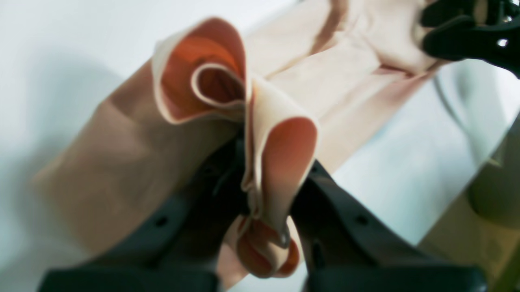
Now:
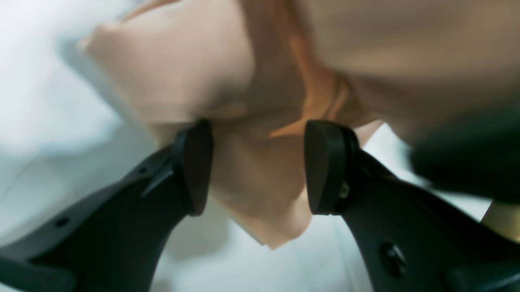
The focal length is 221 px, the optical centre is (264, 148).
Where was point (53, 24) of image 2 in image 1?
[156, 36]
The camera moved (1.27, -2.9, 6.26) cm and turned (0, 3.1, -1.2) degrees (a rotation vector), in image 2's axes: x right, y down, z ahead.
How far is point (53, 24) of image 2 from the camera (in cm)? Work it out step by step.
Same point in image 1: (156, 36)
Lens distortion: too large to triangulate
Depth: about 11.1 cm
